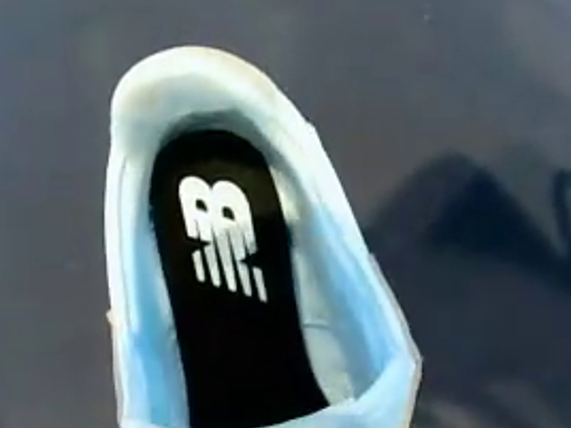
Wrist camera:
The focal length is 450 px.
From where the picture was taken, the surface at [56, 267] is about two hundred forty-one millimetres away.
The surface at [278, 81] lies at roughly two hundred fifty millimetres from the camera.
The straight-line distance between the surface at [376, 50] and the surface at [50, 26] is two hundred twenty millimetres.
